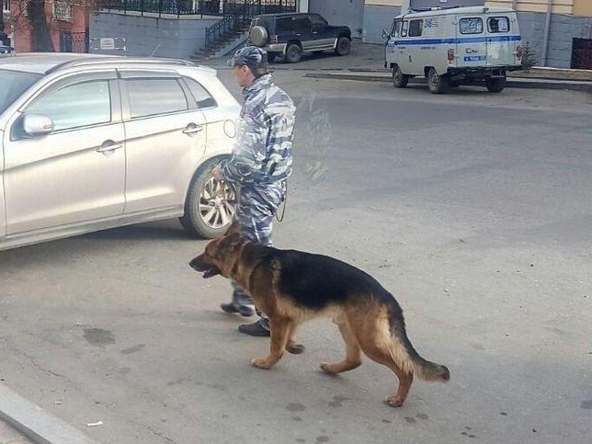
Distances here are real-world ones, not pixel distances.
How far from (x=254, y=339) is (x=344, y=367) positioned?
0.79 m

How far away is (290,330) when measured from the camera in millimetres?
5064

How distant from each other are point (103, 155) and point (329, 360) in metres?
2.55

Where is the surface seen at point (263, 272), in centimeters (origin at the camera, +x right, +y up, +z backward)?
(-19, -29, -502)

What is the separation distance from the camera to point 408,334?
588 centimetres

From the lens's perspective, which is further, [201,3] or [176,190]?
[201,3]

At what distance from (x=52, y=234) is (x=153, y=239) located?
4.32 feet

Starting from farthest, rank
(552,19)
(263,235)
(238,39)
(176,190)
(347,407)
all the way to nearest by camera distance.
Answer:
1. (238,39)
2. (552,19)
3. (176,190)
4. (263,235)
5. (347,407)

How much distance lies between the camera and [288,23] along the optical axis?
104 feet

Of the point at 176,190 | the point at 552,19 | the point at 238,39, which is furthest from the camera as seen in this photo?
the point at 238,39

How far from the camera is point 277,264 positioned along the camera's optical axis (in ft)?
16.3

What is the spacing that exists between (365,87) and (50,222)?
18718 millimetres

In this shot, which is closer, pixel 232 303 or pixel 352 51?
pixel 232 303

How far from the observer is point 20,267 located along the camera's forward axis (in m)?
6.81

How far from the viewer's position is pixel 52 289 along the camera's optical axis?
638 cm

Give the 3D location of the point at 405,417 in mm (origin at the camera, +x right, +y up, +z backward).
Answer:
(566, -1020, -4744)

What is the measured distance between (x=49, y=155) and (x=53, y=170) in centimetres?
12

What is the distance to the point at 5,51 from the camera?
2280 centimetres

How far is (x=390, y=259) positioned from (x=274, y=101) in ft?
8.22

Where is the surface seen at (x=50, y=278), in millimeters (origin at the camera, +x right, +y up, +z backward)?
(-1901, -440, -6611)

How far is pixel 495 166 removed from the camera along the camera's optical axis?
38.9 feet

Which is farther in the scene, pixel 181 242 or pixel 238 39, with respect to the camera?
pixel 238 39

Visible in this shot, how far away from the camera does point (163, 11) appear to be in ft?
120
